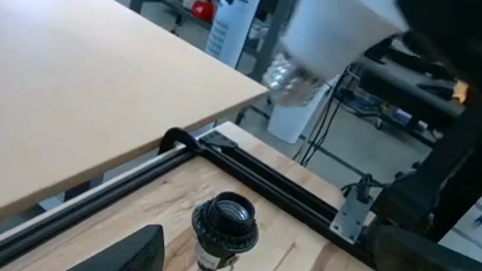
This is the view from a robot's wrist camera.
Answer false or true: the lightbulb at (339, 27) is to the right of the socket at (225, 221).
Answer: True
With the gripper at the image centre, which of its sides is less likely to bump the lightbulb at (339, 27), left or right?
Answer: Left
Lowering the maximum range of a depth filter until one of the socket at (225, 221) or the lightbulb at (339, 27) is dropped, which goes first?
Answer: The socket
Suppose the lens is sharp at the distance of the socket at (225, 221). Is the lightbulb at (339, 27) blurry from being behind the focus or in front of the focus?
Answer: In front of the focus
